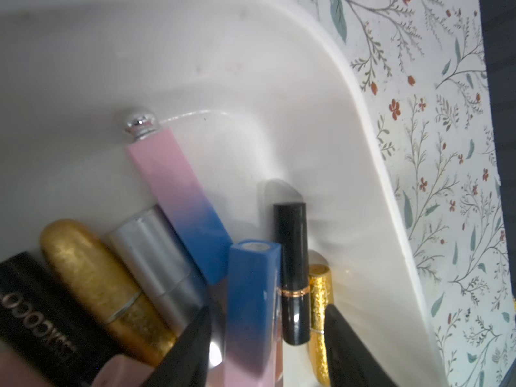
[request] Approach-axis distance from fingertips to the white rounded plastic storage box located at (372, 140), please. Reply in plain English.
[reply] The along-axis distance from the fingertips to the white rounded plastic storage box located at (372, 140) works out to 2 cm.
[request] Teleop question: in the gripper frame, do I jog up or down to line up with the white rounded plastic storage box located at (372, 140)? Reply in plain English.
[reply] To aim directly at the white rounded plastic storage box located at (372, 140), the end effector must shift, in its own frame, up.
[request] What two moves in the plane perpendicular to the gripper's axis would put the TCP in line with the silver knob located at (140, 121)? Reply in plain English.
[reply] To center the silver knob located at (140, 121) on the tool axis, the gripper moves 5 cm to the left and 7 cm up.
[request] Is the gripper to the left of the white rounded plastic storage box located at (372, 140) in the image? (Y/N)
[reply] Y.
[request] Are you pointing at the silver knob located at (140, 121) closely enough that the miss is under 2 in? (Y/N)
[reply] N.
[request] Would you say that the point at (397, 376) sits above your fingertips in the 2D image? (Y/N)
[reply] N.
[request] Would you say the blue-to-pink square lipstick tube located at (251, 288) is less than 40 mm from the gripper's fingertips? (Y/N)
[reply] Y.
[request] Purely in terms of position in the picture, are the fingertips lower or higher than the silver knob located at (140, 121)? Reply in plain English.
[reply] The fingertips are lower in the picture.
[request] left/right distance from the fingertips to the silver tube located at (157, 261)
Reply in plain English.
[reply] The left-right offset of the silver tube located at (157, 261) with respect to the end effector is 4 cm to the left.
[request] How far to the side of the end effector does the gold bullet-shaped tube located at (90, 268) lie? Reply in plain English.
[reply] Lining my fingers up with the gold bullet-shaped tube located at (90, 268) takes a sideways move of 7 cm to the left.
